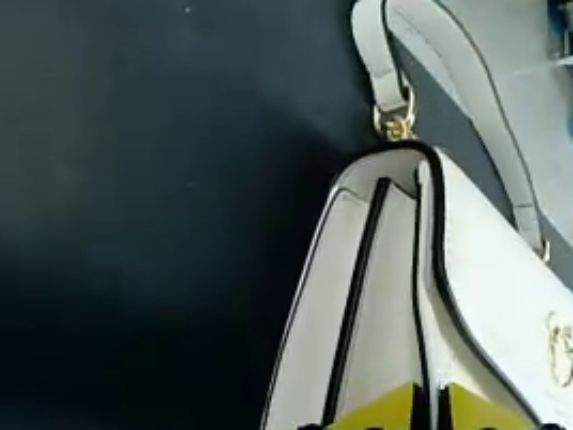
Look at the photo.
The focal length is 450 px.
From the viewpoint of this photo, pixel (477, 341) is 4.5 in away.
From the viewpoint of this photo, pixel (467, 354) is 4.4 in away.
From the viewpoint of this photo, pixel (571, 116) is 116.5 in away.
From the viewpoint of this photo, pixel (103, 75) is 4.8 in away.
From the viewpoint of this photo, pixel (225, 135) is 5.8 in away.
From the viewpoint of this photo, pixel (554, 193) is 97.3 in away.
